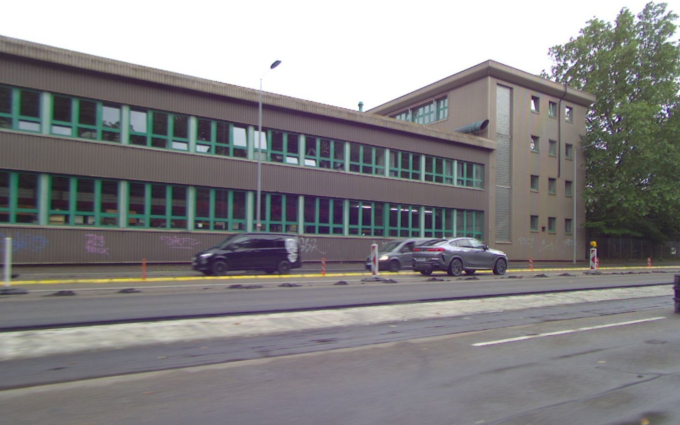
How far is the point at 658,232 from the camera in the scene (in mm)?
63137

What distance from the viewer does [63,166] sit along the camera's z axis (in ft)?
72.5

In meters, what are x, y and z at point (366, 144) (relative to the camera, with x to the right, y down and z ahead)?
(1.89, -4.73, 32.79)

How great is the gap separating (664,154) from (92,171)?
49516 mm

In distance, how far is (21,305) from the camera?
24.0 ft

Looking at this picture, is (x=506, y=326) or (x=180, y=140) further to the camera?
(x=180, y=140)

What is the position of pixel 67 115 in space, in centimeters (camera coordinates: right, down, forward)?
(-1679, -572, 2731)

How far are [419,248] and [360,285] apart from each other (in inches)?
276

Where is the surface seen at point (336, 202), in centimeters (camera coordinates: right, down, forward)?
(-29, -78, 3611)

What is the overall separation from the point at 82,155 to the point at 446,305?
20451 millimetres

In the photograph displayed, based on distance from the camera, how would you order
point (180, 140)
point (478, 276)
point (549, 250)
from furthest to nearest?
point (549, 250) → point (180, 140) → point (478, 276)

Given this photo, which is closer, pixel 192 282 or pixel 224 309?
pixel 224 309

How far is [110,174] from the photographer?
919 inches

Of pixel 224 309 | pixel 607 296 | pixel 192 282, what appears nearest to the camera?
pixel 224 309

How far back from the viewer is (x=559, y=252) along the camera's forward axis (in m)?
45.5

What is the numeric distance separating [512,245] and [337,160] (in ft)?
64.5

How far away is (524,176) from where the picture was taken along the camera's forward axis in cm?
4284

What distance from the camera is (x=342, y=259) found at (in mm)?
31251

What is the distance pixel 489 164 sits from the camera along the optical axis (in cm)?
4017

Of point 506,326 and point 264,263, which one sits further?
point 264,263

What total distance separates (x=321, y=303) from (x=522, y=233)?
121 feet

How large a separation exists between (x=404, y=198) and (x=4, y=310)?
96.8 feet

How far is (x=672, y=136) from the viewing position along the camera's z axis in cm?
4929
